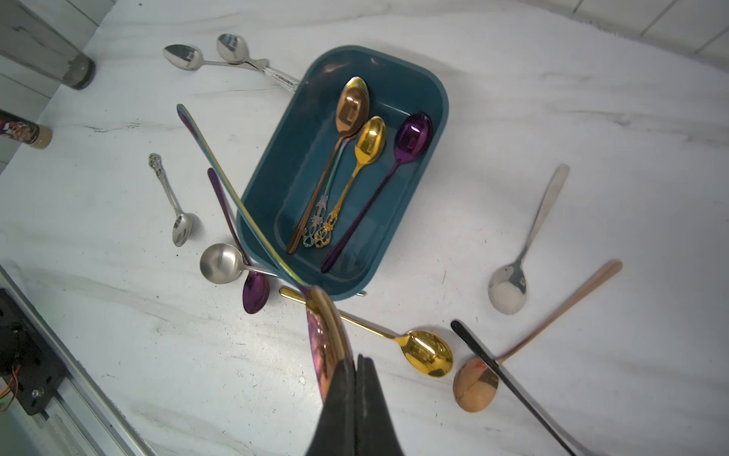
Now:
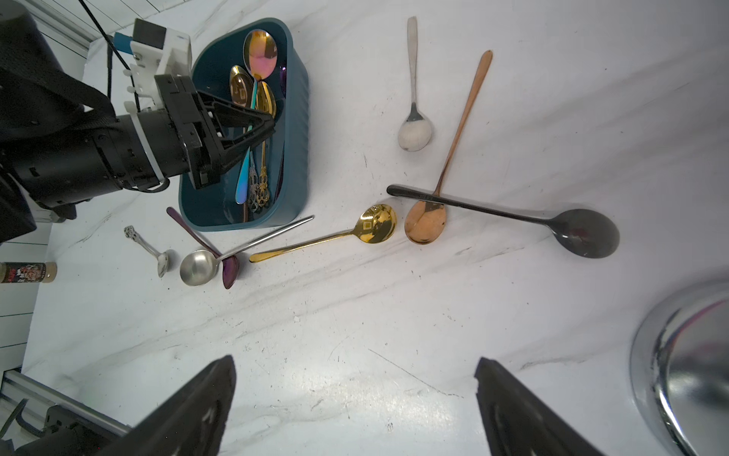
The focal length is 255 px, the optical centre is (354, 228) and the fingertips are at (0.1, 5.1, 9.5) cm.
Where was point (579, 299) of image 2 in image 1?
out of view
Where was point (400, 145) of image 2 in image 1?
[488, 293]
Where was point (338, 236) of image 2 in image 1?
[382, 334]
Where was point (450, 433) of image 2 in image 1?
out of view
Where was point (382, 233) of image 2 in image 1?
[433, 373]
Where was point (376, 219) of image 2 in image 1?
[435, 357]
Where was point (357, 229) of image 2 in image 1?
[406, 345]
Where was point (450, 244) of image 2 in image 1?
[484, 415]
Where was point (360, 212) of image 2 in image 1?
[414, 324]
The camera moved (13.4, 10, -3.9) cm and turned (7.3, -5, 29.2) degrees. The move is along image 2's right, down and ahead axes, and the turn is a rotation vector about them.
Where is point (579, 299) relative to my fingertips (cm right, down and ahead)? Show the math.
In image 1: out of view, so can't triangulate
Depth by eye ≈ 22.2 cm
Right of the camera ≈ 19.7 cm
Down from the camera ≈ 5.8 cm
Offset = (right, down, depth) − fingertips = (19.7, 5.8, 22.2) − (0.1, 5.1, 9.5) = (19.6, 0.7, 12.7) cm
Between the fingers? no
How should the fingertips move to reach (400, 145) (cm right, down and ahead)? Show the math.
In image 1: (488, 293)
Lens distortion: small
Without the rotation = (488, 293) rotated by (-7.3, 5, -29.2) degrees = (545, 245)
Shift in x = 545 − 400 = 145 px
Pixels from centre = 545 − 354 = 191 px
Depth = (focal length × move right − pixels from centre × move ahead) / shift = (255 × 13.4 − 191 × (-3.9)) / 145 = (3417 − (-744.9)) / 145 = 4161.9 / 145 = 28.7 cm
Right of the camera ≈ 5.2 cm
Down from the camera ≈ -8.6 cm
Offset = (right, down, depth) − fingertips = (5.2, -8.6, 28.7) − (0.1, 5.1, 9.5) = (5.1, -13.7, 19.2) cm
Between the fingers? no
